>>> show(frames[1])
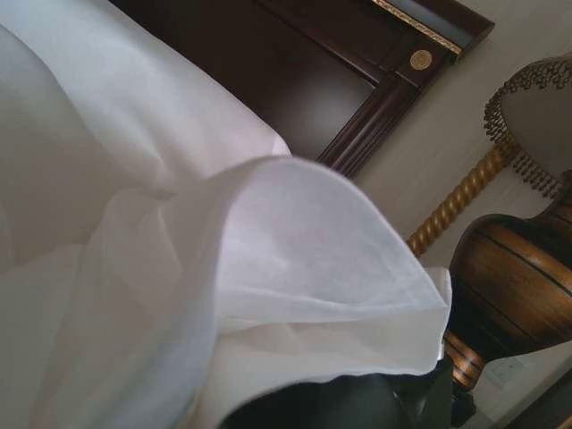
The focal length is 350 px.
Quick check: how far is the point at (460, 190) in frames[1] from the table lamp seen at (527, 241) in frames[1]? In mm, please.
329 mm.
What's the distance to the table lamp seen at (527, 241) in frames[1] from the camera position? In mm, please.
466 mm.
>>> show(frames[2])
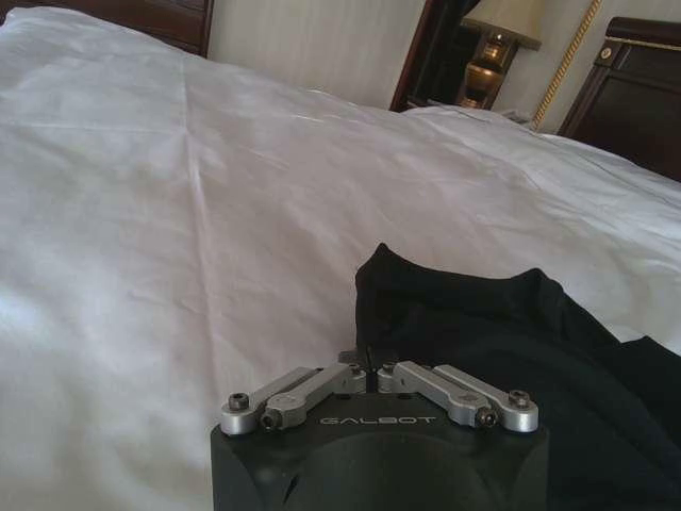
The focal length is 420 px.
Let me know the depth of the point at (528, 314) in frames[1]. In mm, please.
461 mm.
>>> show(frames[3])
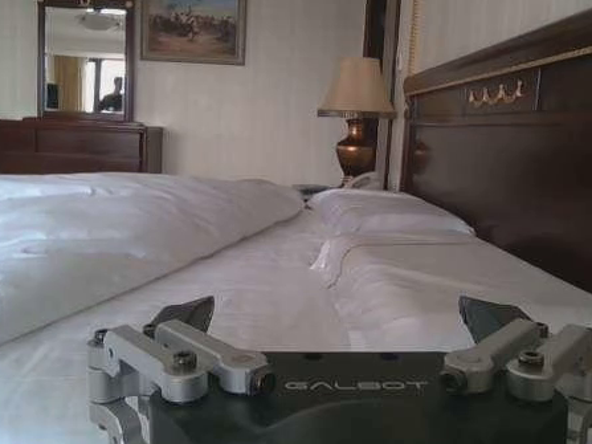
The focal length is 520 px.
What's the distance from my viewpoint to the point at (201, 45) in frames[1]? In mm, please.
957 mm.
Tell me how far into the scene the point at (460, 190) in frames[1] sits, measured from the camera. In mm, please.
775 mm.
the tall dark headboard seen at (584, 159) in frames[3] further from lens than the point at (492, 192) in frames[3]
No.
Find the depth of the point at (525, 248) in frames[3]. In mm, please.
1284 mm.
